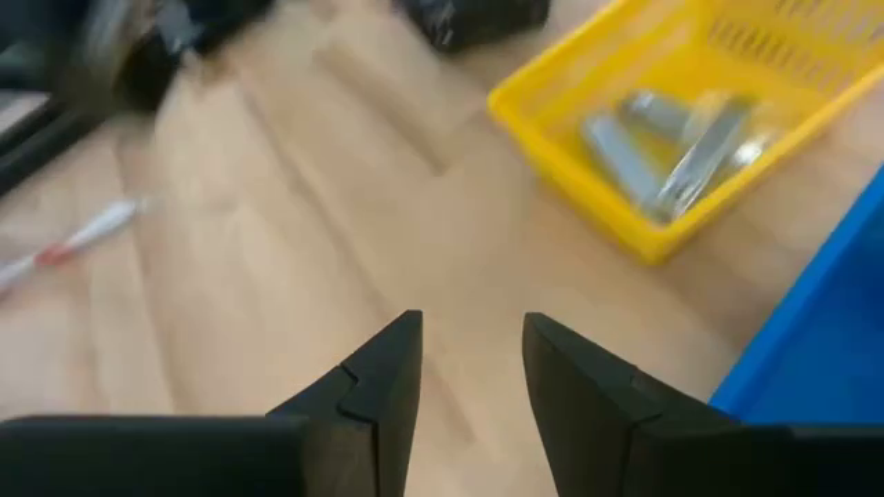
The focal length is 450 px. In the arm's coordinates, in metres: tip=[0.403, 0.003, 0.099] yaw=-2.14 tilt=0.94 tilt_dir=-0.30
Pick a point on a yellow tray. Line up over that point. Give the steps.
Yellow tray: at (790, 53)
Where the gripper would land: (545, 412)
Offset right in the image ≈ 0.144 m
Offset up in the image ≈ 0.162 m
Image right, in the arm's axes = (cos(yaw), sin(yaw)) = (cos(-2.14), sin(-2.14)) = (-0.539, -0.842)
Image up, in the arm's axes = (-sin(yaw), cos(yaw)) = (0.842, -0.539)
Move = offset right × image right + offset up × image up = 0.144 × (-0.539, -0.842) + 0.162 × (0.842, -0.539) = (0.059, -0.209) m
Target = tip + move = (0.403, 0.003) + (0.059, -0.209) = (0.462, -0.206) m
Distance to move = √(0.059² + (-0.209)²) = 0.217 m
Lined up before the move (within 0.02 m)? 0.217 ≥ 0.02, so no
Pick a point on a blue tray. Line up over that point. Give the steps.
Blue tray: at (805, 378)
Where the gripper would land: (545, 412)
Offset right in the image ≈ 0.101 m
Offset up in the image ≈ 0.007 m
Image right, in the arm's axes = (cos(yaw), sin(yaw)) = (cos(-2.14), sin(-2.14)) = (-0.539, -0.842)
Image up, in the arm's axes = (-sin(yaw), cos(yaw)) = (0.842, -0.539)
Move = offset right × image right + offset up × image up = 0.101 × (-0.539, -0.842) + 0.007 × (0.842, -0.539) = (-0.049, -0.089) m
Target = tip + move = (0.403, 0.003) + (-0.049, -0.089) = (0.354, -0.086) m
Distance to move = √((-0.049)² + (-0.089)²) = 0.102 m
Lined up before the move (within 0.02 m)? 0.102 ≥ 0.02, so no
